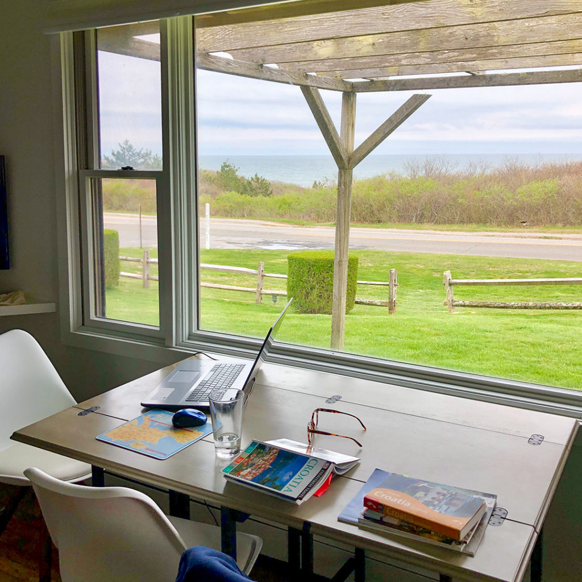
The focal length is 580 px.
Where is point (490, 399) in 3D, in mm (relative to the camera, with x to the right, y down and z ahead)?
(671, 367, 1968)

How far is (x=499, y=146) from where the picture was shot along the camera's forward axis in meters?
2.04

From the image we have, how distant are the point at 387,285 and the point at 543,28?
1036mm

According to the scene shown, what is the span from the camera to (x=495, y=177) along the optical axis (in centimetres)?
205

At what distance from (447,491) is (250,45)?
6.21 feet

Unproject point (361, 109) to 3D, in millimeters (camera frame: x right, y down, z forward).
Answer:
(273, -700, 2250)

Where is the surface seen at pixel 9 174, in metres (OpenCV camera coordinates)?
(-1.35, -0.56, 2.79)

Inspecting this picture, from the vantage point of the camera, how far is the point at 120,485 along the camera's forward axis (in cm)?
261

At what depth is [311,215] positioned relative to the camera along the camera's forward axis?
2.42 metres

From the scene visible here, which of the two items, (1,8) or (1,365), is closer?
(1,365)

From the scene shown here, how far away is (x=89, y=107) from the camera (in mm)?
2654

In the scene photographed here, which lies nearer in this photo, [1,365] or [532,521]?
[532,521]

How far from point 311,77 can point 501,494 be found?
1.72 m

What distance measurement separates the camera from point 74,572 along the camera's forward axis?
133 centimetres

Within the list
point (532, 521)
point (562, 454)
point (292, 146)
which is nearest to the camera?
point (532, 521)

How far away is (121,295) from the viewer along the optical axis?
2.74 meters

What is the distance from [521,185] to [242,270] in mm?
1185

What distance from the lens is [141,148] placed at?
8.38 ft

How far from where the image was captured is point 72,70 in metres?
2.61

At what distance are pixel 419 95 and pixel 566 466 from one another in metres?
1.36

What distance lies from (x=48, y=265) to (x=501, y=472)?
2.26m

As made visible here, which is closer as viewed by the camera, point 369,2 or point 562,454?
point 562,454

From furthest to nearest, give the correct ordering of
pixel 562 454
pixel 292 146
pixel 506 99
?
pixel 292 146
pixel 506 99
pixel 562 454
